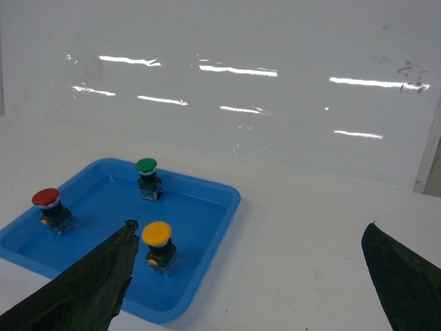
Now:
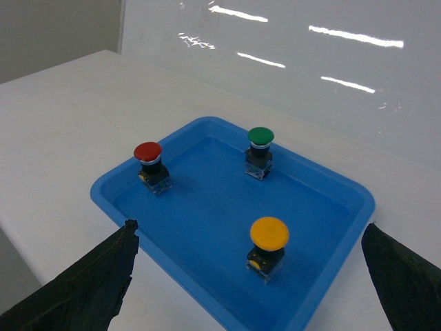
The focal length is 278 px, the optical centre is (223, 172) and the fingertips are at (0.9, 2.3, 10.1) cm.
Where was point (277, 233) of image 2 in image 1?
[162, 230]
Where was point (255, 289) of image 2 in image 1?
[159, 283]
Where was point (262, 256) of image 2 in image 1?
[156, 253]
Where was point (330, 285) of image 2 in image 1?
[210, 260]
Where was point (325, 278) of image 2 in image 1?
[207, 257]
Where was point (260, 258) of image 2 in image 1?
[156, 255]
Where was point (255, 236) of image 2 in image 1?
[146, 238]
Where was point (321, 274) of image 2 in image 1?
[204, 255]
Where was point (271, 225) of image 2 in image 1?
[157, 227]
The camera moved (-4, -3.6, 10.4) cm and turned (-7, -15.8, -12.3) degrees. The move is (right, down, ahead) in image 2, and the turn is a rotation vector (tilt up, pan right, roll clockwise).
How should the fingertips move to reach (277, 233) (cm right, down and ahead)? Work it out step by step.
In image 1: (162, 230)
Lens distortion: small
Without the rotation = (162, 230) rotated by (7, 15.8, 12.3) degrees = (233, 189)
Disparity in x = 233 − 277 = -44 px
Pixels from centre = 233 − 223 = 10 px
Depth = (focal length × move right − pixels from centre × move ahead) ÷ disparity = (278 × (-4) − 10 × 10.4) ÷ (-44) = (-1112 − 104) ÷ (-44) = -1216 ÷ (-44) = 27.6 cm
Right of the camera = (x − centre x) × depth ÷ focal length = (277 − 223) × 27.6 ÷ 278 = 5.4 cm
Down from the camera = (y − centre y) × depth ÷ focal length = (233 − 172) × 27.6 ÷ 278 = 6.1 cm
From the fingertips = (right, down, depth) − fingertips = (5.4, 6.1, 27.6) − (0.9, 2.3, 10.1) = (4.5, 3.8, 17.5) cm
Between the fingers? no
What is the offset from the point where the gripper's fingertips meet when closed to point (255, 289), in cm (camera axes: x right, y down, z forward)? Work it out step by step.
In image 1: (159, 283)
Lens distortion: small
Without the rotation = (159, 283) rotated by (7, 15.8, 12.3) degrees = (220, 235)
Disparity in y = 235 − 289 = -54 px
Pixels from centre = 235 − 172 = 63 px
Depth = (focal length × move down − pixels from centre × move ahead) ÷ disparity = (278 × (-3.6) − 63 × 10.4) ÷ (-54) = (-1000.8 − 655.2) ÷ (-54) = -1656 ÷ (-54) = 30.7 cm
Right of the camera ≈ 3.7 cm
Down from the camera ≈ 13.0 cm
From the fingertips = (right, down, depth) − fingertips = (3.7, 13.0, 30.7) − (0.9, 2.3, 10.1) = (2.8, 10.7, 20.6) cm
Between the fingers? no
